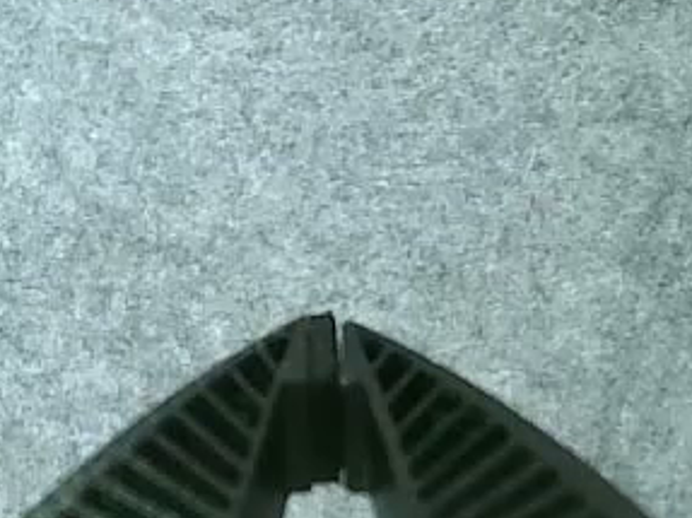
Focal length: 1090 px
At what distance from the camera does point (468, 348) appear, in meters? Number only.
0.260
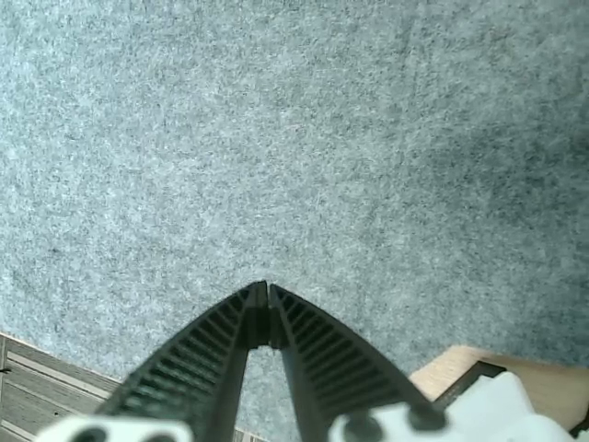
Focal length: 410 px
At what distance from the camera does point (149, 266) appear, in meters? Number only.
0.274
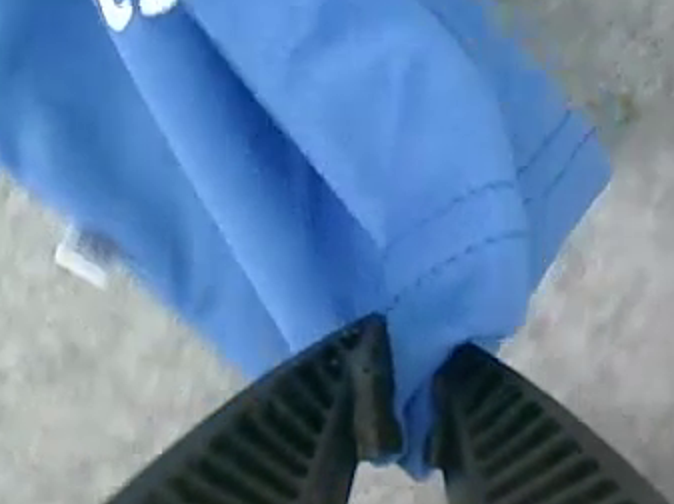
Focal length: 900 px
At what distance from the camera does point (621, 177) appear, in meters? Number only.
0.243
